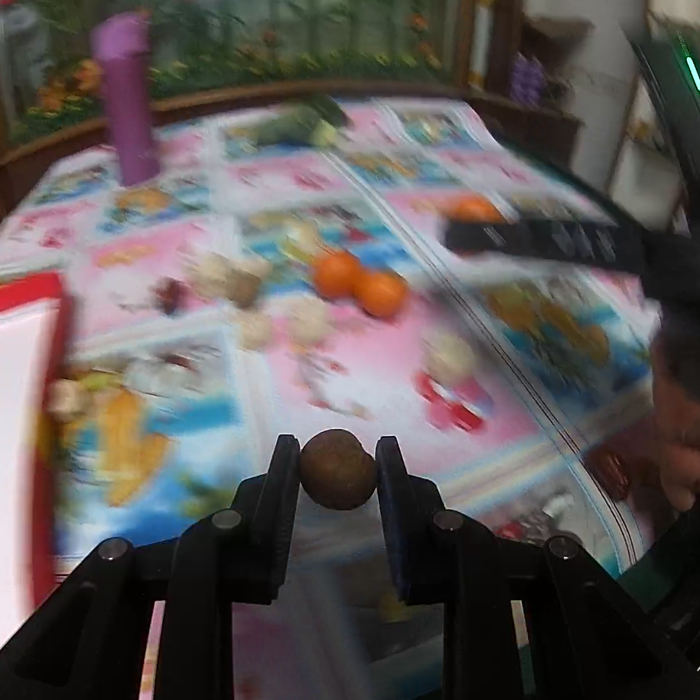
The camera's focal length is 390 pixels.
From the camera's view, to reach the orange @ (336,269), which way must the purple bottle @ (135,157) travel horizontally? Right.
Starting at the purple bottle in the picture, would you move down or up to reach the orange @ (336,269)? Down.
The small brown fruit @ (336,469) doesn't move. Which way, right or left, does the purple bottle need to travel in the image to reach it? Right.
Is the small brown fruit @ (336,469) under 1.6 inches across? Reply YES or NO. YES.
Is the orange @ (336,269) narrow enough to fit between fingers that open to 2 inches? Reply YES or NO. YES.
